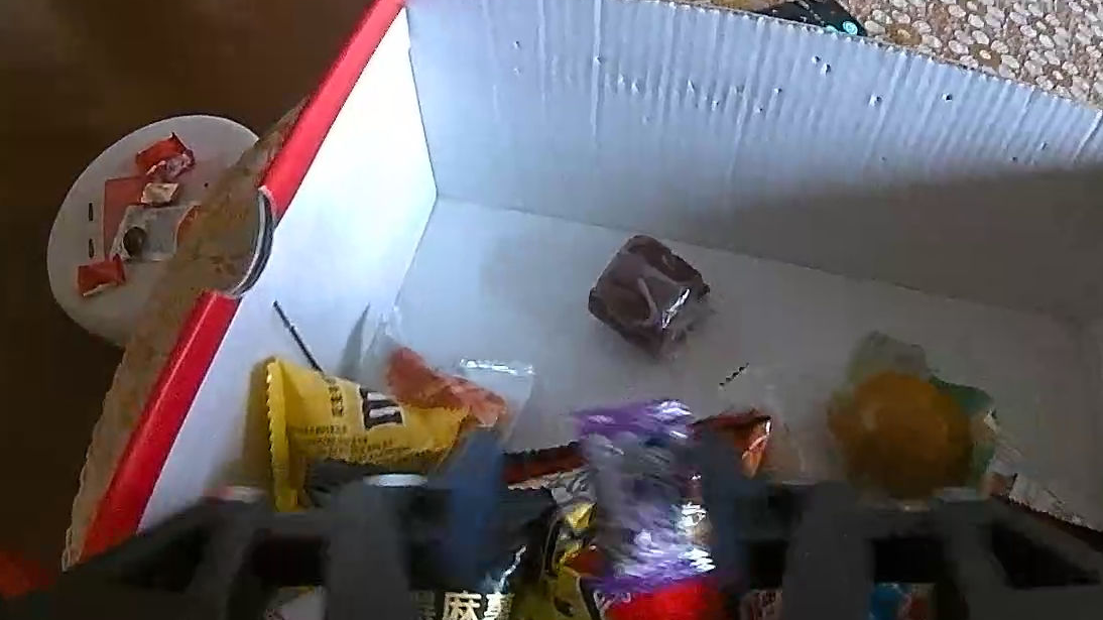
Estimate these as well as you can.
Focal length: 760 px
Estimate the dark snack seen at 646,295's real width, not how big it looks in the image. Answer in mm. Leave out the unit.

35

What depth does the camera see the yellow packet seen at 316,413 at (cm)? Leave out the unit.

18.0

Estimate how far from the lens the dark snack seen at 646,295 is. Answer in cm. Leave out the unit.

24.7

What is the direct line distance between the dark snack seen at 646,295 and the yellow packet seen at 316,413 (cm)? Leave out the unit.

11.4

